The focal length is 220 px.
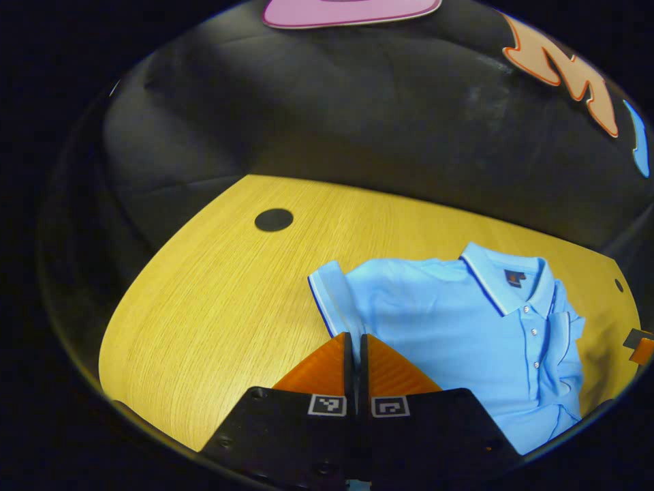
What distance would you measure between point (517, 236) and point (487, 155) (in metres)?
0.178

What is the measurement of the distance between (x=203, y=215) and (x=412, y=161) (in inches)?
12.55

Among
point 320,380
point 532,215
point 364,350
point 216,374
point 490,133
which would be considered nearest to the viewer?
point 320,380

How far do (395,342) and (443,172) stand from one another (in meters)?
0.266

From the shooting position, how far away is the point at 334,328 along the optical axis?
0.144 m

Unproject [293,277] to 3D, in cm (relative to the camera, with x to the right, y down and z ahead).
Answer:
(-3.4, 3.7, 21.5)

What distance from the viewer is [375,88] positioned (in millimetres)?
196

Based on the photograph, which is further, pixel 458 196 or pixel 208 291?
pixel 458 196

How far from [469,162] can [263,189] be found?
321 millimetres

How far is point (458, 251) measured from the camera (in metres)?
0.244

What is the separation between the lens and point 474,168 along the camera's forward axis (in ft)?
0.790

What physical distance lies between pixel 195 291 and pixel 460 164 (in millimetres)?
380

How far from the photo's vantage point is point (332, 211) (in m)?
0.294

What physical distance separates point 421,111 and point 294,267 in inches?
10.42

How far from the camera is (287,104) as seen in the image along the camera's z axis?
0.243 meters

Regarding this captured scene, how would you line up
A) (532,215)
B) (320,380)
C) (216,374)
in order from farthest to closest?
1. (532,215)
2. (216,374)
3. (320,380)

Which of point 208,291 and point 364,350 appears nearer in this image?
point 364,350

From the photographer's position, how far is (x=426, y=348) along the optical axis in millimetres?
156

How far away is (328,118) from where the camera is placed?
0.823 ft

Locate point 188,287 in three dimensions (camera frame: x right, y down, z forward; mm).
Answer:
(-157, 51, 203)

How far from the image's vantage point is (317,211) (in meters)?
0.294

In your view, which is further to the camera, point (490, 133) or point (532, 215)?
point (532, 215)

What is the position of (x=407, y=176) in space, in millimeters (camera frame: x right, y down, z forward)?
(118, -118, 295)
